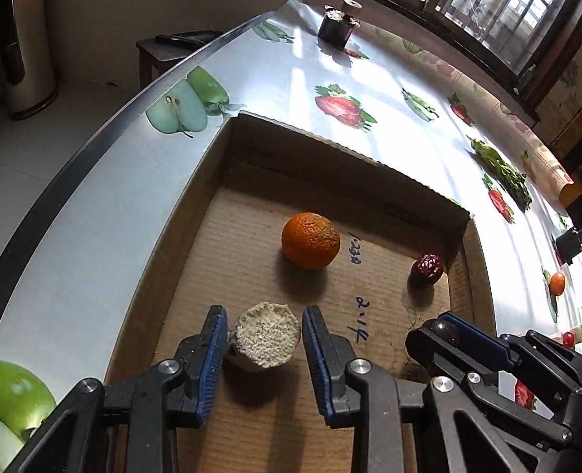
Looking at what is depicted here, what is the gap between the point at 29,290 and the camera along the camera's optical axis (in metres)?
0.083

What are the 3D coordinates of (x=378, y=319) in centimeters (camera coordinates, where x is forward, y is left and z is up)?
(15.9, -5.4, -5.0)

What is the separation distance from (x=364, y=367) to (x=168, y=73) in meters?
0.287

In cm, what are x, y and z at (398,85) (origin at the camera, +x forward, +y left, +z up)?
(39.9, -18.8, 25.4)

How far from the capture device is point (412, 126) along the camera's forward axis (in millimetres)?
321

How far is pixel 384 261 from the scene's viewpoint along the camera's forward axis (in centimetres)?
18.3

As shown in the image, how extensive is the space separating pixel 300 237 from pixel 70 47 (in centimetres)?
181.2

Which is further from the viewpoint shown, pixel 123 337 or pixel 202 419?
pixel 123 337

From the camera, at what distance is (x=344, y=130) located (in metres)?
0.257

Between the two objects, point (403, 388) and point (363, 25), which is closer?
point (403, 388)

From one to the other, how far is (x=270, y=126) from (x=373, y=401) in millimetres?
157

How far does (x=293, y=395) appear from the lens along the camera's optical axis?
0.122m

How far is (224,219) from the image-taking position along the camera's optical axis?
16.1 centimetres

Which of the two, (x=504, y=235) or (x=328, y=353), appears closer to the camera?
(x=328, y=353)

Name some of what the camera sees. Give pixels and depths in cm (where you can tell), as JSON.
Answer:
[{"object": "pale crumbly bread chunk", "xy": [265, 336], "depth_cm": 11.2}, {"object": "shallow cardboard box", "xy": [194, 189], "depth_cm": 13.1}, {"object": "wrinkled red date", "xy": [426, 269], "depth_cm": 17.1}, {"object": "small orange", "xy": [557, 283]}]

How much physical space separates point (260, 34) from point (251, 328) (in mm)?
375

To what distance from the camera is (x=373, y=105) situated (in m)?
0.312

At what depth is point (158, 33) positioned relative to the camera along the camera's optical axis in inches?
37.17
